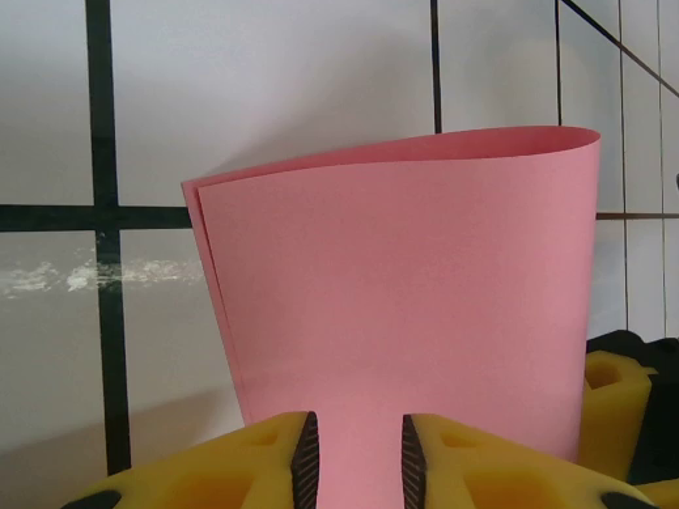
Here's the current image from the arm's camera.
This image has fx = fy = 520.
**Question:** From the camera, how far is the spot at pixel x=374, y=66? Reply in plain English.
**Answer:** The distance from the camera to the spot at pixel x=374, y=66 is 0.135 m.

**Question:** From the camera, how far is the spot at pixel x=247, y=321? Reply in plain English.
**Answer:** The distance from the camera to the spot at pixel x=247, y=321 is 0.104 m.

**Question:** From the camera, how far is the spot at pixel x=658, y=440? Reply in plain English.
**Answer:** The distance from the camera to the spot at pixel x=658, y=440 is 0.154 m.

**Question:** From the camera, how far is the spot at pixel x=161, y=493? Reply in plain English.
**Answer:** The distance from the camera to the spot at pixel x=161, y=493 is 0.065 m.

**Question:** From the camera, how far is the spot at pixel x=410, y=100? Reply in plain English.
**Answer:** The distance from the camera to the spot at pixel x=410, y=100 is 0.146 m.

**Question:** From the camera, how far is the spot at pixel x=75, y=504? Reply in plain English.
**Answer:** The distance from the camera to the spot at pixel x=75, y=504 is 0.063 m.

